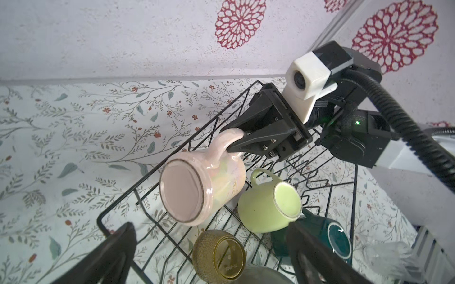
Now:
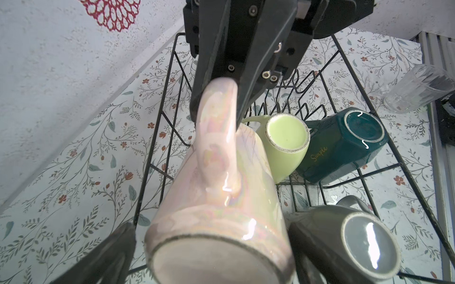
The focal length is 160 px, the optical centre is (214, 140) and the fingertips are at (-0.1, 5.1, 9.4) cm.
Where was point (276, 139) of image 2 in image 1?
[277, 197]
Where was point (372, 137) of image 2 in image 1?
[341, 252]
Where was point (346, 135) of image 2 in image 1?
[323, 238]
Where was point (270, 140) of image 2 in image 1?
[274, 194]
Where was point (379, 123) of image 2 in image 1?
[350, 248]
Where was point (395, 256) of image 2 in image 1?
out of view
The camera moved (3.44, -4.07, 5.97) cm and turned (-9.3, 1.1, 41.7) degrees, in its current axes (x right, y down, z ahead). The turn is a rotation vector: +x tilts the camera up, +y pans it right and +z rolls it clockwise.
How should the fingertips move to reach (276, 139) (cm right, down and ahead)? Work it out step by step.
In image 1: (277, 197)
Lens distortion: small, but non-square pixels can throw off triangulation
Estimated depth ≈ 20.6 cm
Right of the camera = (x - centre x) * depth / focal length = (276 - 214) * 20.6 / 160 = 8.0 cm
Down from the camera = (y - centre y) * depth / focal length = (139 - 140) * 20.6 / 160 = -0.1 cm
Offset = (right, down, depth) - fingertips = (8.0, -0.1, 20.6) - (-0.1, 5.1, 9.4) = (8.1, -5.2, 11.2) cm
Would closing now pinch that exact spot? no
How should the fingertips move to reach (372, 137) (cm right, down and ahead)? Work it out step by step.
In image 1: (341, 252)
Lens distortion: small, but non-square pixels can throw off triangulation
Estimated depth ≈ 19.2 cm
Right of the camera ≈ 19.2 cm
Down from the camera ≈ -0.4 cm
Offset = (right, down, depth) - fingertips = (19.2, -0.4, 19.2) - (-0.1, 5.1, 9.4) = (19.3, -5.5, 9.8) cm
Would closing now pinch that exact spot? no
